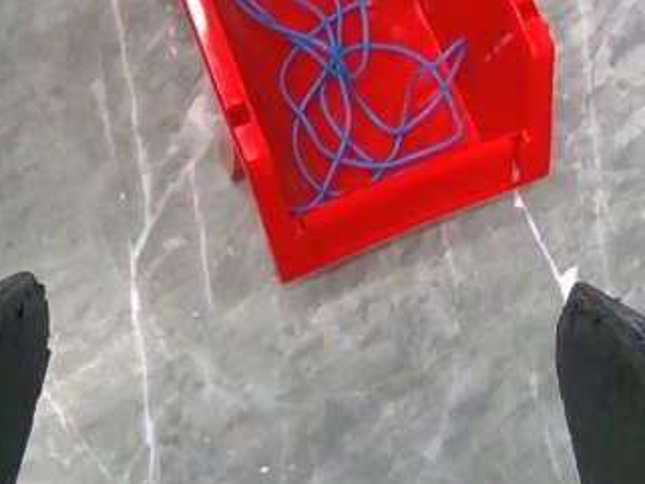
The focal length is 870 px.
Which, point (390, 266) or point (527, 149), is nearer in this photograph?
point (527, 149)

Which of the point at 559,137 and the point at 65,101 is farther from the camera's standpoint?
the point at 559,137

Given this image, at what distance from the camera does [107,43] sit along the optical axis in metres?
0.371

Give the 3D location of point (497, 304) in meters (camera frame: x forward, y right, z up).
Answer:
(0.377, 0.076, -0.027)

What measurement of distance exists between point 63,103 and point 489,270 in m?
0.196

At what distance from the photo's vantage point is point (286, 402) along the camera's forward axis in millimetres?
360

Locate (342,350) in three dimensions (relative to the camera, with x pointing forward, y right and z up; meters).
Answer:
(0.366, 0.009, -0.045)

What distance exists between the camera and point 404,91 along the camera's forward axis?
38.0 centimetres

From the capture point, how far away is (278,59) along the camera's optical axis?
1.230 ft

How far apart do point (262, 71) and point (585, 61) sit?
0.151 m

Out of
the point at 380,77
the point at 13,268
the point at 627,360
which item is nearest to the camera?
the point at 627,360

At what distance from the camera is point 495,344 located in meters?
0.374

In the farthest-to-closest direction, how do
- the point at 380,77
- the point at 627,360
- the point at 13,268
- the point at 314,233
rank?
the point at 380,77
the point at 13,268
the point at 314,233
the point at 627,360

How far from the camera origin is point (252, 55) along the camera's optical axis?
373mm

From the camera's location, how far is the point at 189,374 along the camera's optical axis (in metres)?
0.357

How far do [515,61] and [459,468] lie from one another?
6.63 inches

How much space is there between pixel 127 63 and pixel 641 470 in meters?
0.309

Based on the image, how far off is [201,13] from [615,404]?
21.9 centimetres

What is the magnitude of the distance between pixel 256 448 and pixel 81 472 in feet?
0.226

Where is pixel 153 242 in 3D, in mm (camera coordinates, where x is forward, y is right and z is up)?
(362, -70, 0)

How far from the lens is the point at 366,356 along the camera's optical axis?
36.7 centimetres

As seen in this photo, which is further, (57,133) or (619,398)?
(57,133)

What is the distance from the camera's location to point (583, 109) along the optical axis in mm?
394
